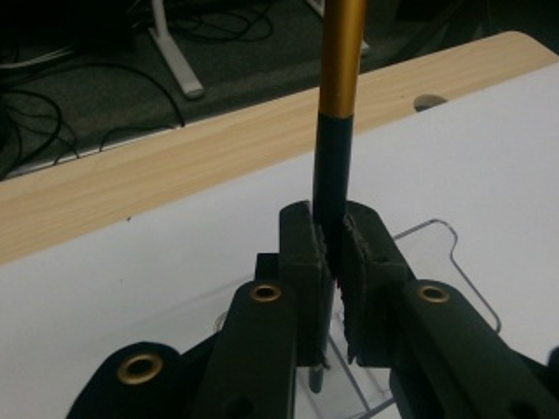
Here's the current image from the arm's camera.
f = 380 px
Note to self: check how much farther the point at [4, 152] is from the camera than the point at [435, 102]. It's 76.3 centimetres deeper.
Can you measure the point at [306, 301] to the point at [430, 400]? My estimate is 3.0 centimetres.
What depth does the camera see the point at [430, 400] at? The depth is 5.9 centimetres.
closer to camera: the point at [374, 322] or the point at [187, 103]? The closer one is the point at [374, 322].
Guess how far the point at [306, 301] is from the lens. Roughly 8.1 centimetres.
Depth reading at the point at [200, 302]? Looks like 26.8 centimetres.
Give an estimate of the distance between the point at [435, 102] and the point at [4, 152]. About 128.4 centimetres, straight-line.
